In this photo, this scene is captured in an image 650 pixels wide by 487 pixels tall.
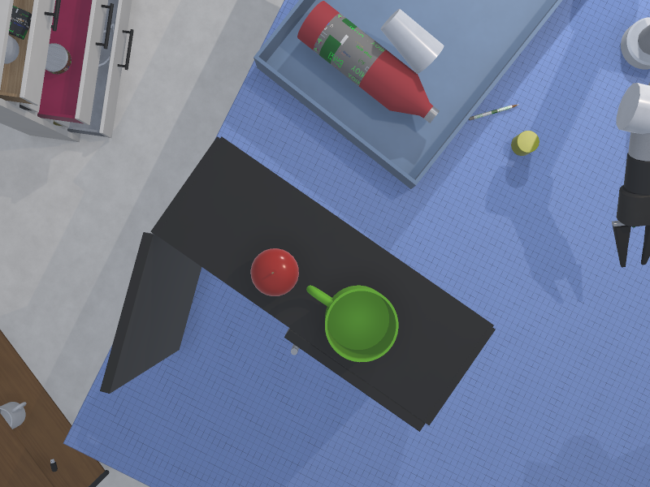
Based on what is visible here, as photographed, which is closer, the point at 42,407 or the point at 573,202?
the point at 573,202

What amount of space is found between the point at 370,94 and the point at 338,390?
59.5 cm

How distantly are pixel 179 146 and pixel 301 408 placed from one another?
1.198m

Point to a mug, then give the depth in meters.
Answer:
(358, 322), 0.911 meters

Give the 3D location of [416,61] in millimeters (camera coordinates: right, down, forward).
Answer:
(173, -345, 1262)

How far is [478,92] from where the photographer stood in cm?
136.0

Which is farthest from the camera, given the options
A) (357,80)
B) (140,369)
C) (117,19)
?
(117,19)

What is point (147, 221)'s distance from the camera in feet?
7.353

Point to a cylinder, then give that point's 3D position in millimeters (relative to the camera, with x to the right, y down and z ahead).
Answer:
(525,143), at (395, -198, 1317)

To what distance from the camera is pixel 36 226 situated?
7.353ft

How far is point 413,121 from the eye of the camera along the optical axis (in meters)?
1.359

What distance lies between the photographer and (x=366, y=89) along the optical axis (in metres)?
1.309

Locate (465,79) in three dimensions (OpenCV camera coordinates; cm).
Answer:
(28.6, -33.4, 136.1)

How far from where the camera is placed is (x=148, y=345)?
3.499ft

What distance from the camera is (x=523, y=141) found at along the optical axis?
1317 mm

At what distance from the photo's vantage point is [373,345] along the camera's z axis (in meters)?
0.910

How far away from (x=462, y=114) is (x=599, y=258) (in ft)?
1.326

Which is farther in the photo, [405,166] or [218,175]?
[405,166]

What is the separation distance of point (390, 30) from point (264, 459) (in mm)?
877
